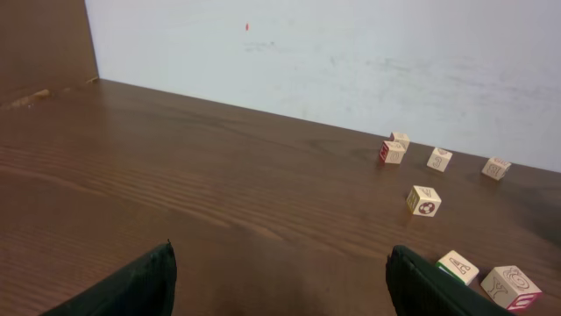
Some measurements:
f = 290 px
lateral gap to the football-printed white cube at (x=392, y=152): Right by 18.9cm
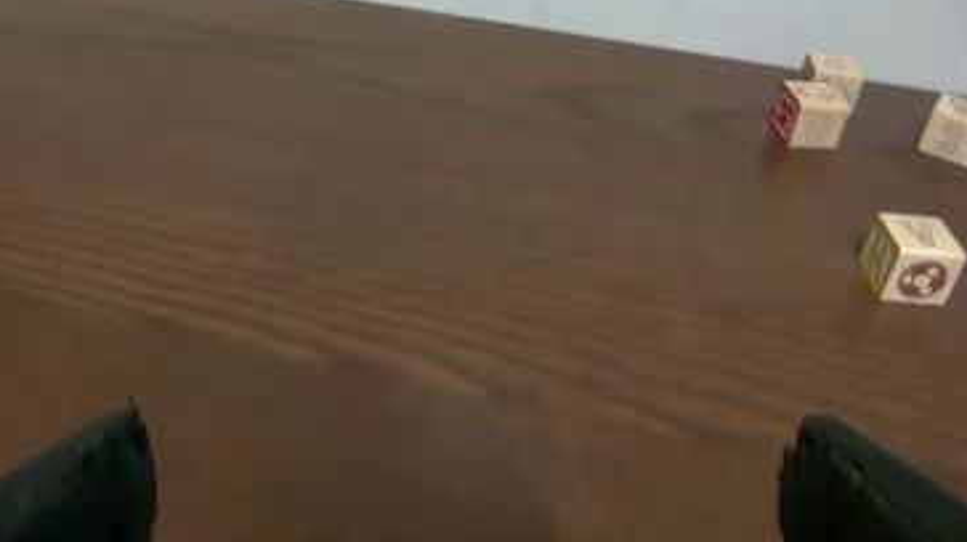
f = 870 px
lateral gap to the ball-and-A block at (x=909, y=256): Right by 19.0cm
